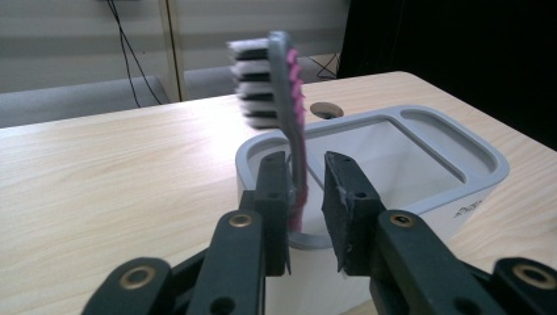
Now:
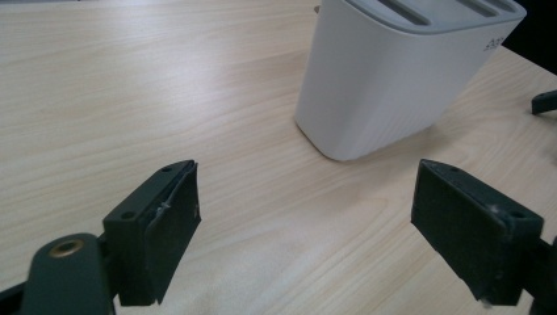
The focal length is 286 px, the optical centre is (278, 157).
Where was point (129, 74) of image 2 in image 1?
[86, 203]
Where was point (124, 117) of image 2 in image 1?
[56, 263]
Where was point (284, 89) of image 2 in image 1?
hidden
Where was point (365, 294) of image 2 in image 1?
out of view
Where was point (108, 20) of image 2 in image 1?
[93, 137]
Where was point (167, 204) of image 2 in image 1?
on the gripper
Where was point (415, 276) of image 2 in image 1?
out of view
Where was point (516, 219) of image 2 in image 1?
on the gripper
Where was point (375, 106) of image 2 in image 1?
[300, 297]
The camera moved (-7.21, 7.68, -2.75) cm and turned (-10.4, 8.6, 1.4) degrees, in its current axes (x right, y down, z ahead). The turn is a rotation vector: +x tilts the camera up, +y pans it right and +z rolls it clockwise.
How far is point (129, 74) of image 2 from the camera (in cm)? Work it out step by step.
In image 1: (86, 203)
Lens distortion: small
Without the rotation = (86, 203) rotated by (10.4, -8.6, -1.4) degrees = (21, 159)
Disparity in x = 21 - 129 = -108 px
Pixels from centre = 21 - 278 = -257 px
Depth = (focal length * move right - pixels from centre * move ahead) / disparity = (286 * (-7.21) - (-257) * (-2.75)) / (-108) = (-2062.06 - 706.75) / (-108) = -2768.81 / (-108) = 25.6 cm
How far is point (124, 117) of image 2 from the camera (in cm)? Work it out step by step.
In image 1: (56, 263)
Lens distortion: small
Without the rotation = (56, 263) rotated by (10.4, -8.6, -1.4) degrees = (-4, 224)
Disparity in x = -4 - 124 = -128 px
Pixels from centre = -4 - 278 = -282 px
Depth = (focal length * move right - pixels from centre * move ahead) / disparity = (286 * (-7.21) - (-282) * (-2.75)) / (-128) = (-2062.06 - 775.5) / (-128) = -2837.56 / (-128) = 22.2 cm
